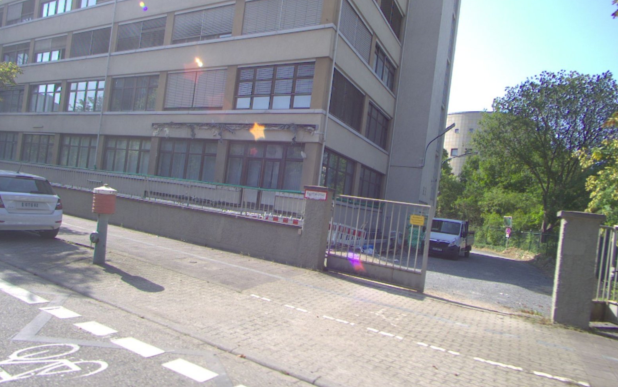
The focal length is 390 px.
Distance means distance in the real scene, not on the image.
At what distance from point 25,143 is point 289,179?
88.6 feet

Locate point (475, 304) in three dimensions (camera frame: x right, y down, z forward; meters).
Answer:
(3.40, 2.19, 8.11)

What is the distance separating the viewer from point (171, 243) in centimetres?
1066

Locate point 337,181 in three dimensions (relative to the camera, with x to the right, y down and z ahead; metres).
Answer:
(1.62, -0.66, 22.89)

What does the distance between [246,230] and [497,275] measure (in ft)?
42.1

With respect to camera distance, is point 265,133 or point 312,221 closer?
point 312,221

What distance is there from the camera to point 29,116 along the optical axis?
3278 cm

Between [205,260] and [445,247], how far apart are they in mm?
16455

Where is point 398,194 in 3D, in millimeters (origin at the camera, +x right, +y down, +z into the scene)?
(6674, 68, 29597)

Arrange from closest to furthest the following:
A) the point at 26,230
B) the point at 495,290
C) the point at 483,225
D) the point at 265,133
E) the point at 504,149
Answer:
the point at 26,230, the point at 495,290, the point at 265,133, the point at 504,149, the point at 483,225

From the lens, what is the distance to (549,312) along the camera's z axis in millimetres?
8425

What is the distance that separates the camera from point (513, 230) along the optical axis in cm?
3758

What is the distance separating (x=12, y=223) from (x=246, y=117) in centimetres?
1498

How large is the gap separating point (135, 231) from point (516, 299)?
35.5 ft

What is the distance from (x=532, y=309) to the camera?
8.48 meters

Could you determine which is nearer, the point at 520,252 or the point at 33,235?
the point at 33,235

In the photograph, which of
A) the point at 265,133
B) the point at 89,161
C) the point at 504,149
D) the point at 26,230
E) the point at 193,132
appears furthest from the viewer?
the point at 504,149

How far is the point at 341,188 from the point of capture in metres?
23.7

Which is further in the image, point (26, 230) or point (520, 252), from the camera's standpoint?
point (520, 252)

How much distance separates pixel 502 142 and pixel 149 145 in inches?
1081

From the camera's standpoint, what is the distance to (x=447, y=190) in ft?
155

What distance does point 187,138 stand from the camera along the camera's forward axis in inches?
939

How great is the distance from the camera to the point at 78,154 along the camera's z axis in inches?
1158
